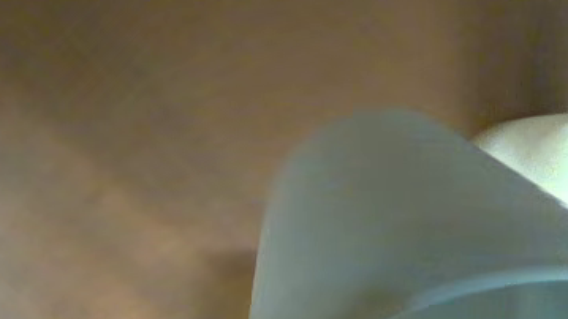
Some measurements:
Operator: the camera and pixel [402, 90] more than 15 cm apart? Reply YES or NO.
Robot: YES
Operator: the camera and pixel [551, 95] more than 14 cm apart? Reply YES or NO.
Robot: YES
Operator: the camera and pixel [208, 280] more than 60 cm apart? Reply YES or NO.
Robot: NO
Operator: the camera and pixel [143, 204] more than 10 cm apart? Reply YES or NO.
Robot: YES
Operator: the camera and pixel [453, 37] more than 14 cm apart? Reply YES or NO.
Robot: YES
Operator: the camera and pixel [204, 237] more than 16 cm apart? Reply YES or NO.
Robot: YES
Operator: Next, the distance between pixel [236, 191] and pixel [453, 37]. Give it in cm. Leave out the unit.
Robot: 14.4
